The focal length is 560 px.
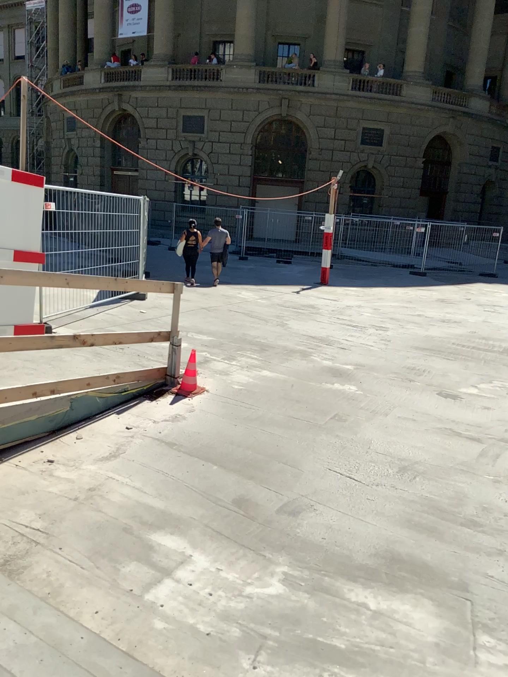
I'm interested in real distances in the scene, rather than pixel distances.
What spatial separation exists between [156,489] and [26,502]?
89 cm

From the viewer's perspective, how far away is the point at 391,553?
3570 mm

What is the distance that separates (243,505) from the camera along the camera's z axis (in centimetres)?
400

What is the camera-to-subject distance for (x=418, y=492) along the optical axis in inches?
170

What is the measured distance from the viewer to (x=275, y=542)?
11.9 ft

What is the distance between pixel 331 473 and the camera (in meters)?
4.54

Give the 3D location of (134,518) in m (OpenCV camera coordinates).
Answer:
(-0.81, 1.22, 3.77)

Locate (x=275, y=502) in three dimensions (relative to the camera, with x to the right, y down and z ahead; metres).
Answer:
(0.14, 1.20, 4.06)

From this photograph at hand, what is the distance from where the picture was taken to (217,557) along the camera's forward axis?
11.2 feet

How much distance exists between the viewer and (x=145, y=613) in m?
2.93

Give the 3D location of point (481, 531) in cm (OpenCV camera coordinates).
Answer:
(154, 133, 383)

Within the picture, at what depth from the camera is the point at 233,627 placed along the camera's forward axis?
113 inches

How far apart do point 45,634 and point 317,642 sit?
4.27 ft

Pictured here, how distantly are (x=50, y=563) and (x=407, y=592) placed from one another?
207 cm

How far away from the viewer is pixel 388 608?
3.09 m
